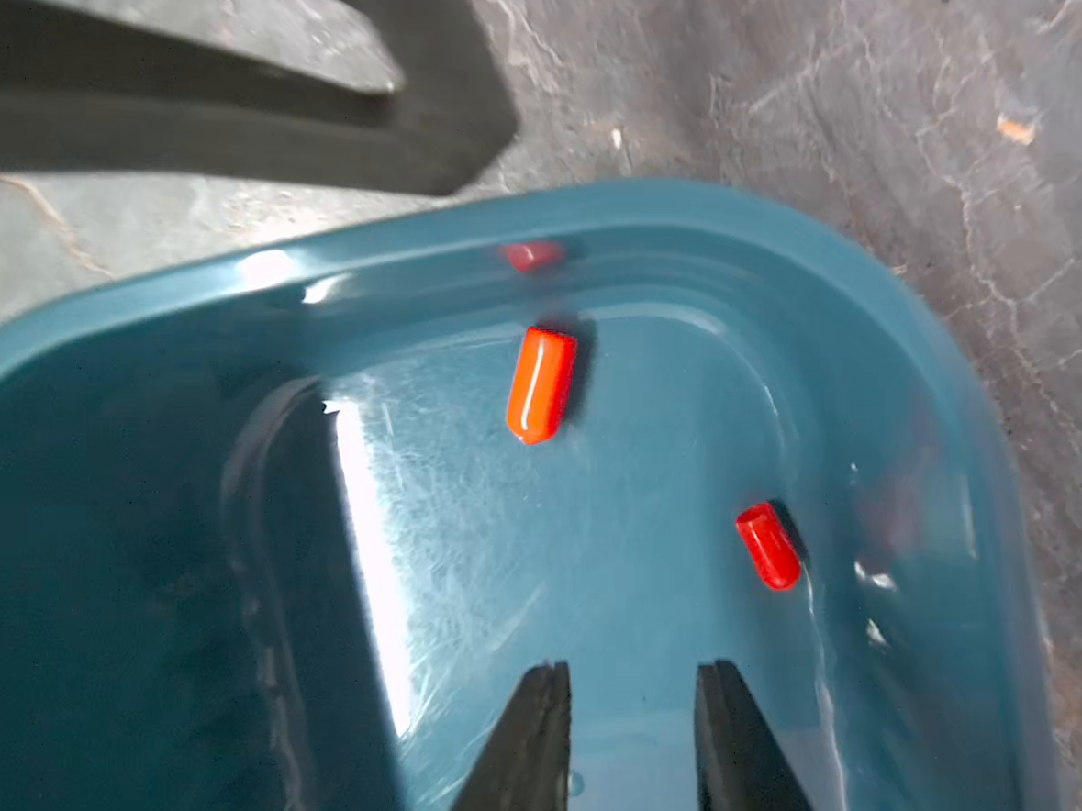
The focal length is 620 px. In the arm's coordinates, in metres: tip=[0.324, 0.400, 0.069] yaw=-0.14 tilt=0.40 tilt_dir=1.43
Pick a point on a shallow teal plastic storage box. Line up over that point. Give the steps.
Shallow teal plastic storage box: at (225, 561)
Going straight down, the gripper lands at: (635, 574)
Gap right in the picture ≈ -0.095 m
Gap up in the picture ≈ 0.004 m
Picture right, in the arm's axes = (cos(yaw), sin(yaw)) = (cos(-0.14), sin(-0.14)) = (0.990, -0.140)
Picture up, in the arm's axes = (-sin(yaw), cos(yaw)) = (0.140, 0.990)
Move = gap right × picture right + gap up × picture up = -0.095 × (0.990, -0.140) + 0.004 × (0.140, 0.990) = (-0.093, 0.017) m
New position = tip + move = (0.324, 0.400) + (-0.093, 0.017) = (0.231, 0.417) m
Length of the move = √((-0.093)² + 0.017²) = 0.095 m
Lined up to begin with (within 0.02 m)? 0.095 ≥ 0.02, so no
